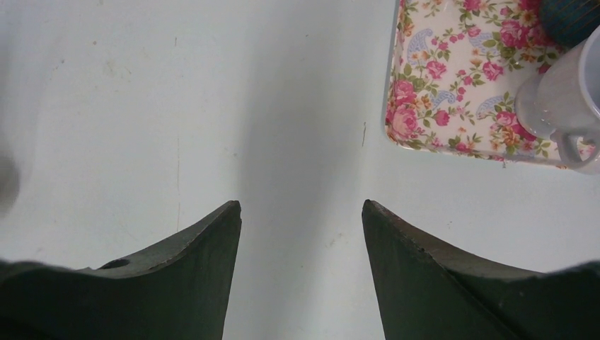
If the robot's other arm moved the flowered tray at (473,46) into line with this gripper, toward which side of the image would it move it?
left
Which way does the dark blue mug at (569,17) need to move, left or right, to be horizontally centred in the photo?
left
In the wrist camera image, which vertical direction is the white mug at (557,103) from the dark blue mug at (569,17)? Reply with down or up.
down
With the white mug at (557,103) as the reference, is the flowered tray at (473,46) down or up on screen?
up
Which direction should the gripper move sideways to line up with the white mug at (557,103)?
right
